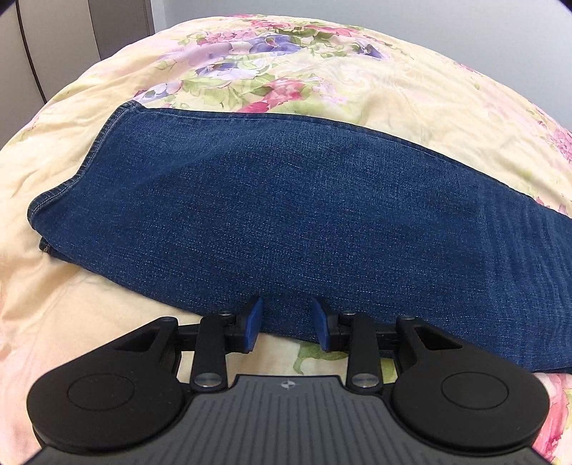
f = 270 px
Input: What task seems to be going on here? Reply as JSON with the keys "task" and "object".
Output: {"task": "handling or folding laundry", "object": "denim pants"}
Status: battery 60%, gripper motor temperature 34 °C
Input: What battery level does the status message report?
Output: The battery level is reported as 60%.
Input: Depth of the pants at (304, 221) from the viewer? No need to be exact.
Output: The pants at (304, 221) lie at roughly 7 in from the camera.
Input: Are the camera and point (495, 153) less than 6 in apart?
Output: No.
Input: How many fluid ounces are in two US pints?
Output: 32 US fluid ounces
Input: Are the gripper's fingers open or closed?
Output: The gripper's two fingers are open, with a gap between them.
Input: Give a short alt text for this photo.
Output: Dark blue jeans on a floral bedspread
Input: Quick one: depth of the flowered bedspread at (393, 93)? No need to be exact.
Output: Looking through the camera, the flowered bedspread at (393, 93) is about 11 in away.
